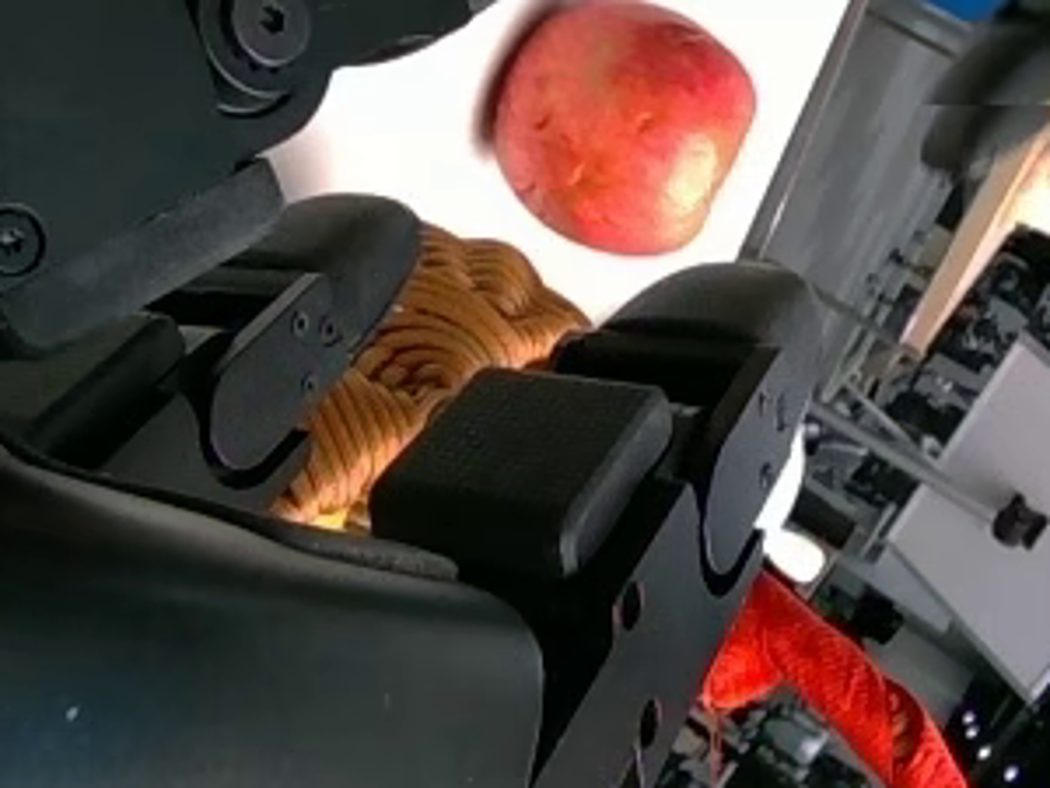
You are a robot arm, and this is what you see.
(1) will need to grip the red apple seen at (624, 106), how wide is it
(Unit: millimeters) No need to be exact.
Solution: 69
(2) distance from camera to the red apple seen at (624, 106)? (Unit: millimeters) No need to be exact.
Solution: 381
